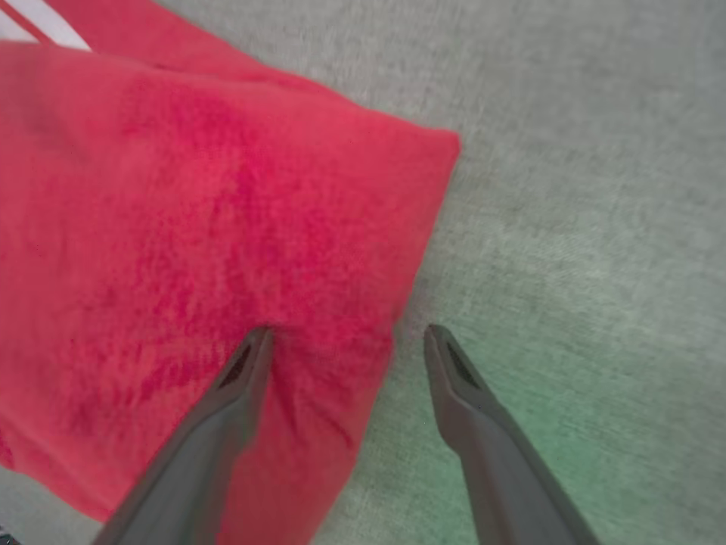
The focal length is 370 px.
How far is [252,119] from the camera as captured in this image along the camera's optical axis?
0.106 metres

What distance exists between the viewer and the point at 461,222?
0.108m

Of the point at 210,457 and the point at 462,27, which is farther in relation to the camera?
the point at 462,27

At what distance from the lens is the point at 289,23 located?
118mm

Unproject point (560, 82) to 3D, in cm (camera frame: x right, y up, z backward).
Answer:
(5.5, 5.3, -10.7)

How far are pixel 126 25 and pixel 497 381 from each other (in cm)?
16.8

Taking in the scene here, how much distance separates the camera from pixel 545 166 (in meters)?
0.106

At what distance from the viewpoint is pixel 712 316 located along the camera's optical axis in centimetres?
9.9

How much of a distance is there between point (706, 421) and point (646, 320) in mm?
30

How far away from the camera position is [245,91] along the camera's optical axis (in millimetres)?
108

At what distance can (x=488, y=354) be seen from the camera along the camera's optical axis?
4.19 inches

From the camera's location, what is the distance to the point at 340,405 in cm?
10.7

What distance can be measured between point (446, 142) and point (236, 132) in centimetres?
6.0

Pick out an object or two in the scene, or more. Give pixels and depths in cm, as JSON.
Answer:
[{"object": "garment", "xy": [120, 228], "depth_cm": 11.4}]

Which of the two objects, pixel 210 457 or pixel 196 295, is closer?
pixel 210 457

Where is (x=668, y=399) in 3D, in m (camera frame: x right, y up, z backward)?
(0.079, -0.033, -0.100)

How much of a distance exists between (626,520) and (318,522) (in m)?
0.085

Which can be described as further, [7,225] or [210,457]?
[7,225]
